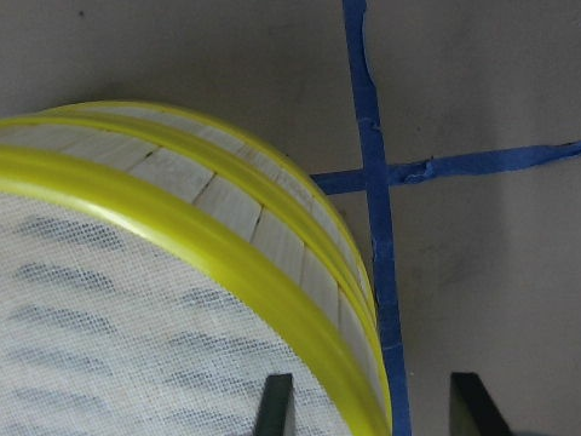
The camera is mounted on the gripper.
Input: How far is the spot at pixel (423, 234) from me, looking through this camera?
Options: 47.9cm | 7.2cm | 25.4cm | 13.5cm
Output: 25.4cm
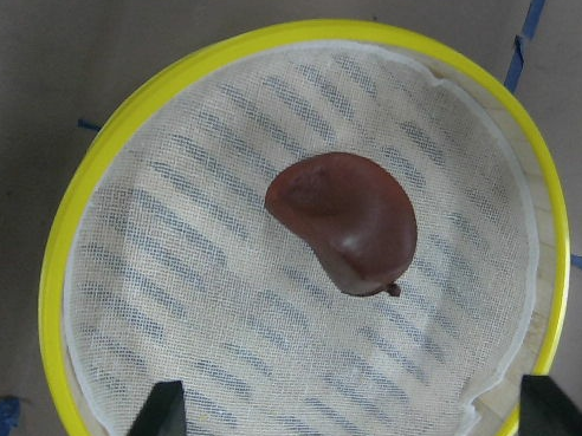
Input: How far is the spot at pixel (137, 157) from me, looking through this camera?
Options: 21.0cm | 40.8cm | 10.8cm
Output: 21.0cm
